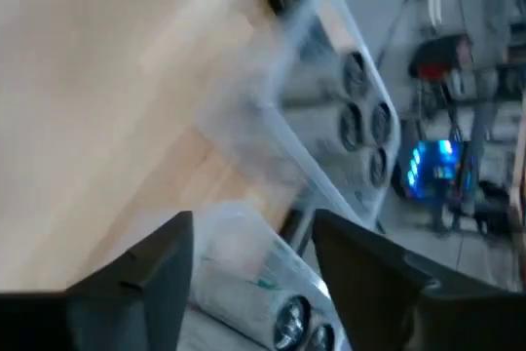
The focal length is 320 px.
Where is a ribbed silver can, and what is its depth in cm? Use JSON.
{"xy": [259, 308], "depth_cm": 29.0}
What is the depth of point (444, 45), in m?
2.81
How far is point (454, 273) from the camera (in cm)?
6.5
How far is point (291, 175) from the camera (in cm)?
53.7
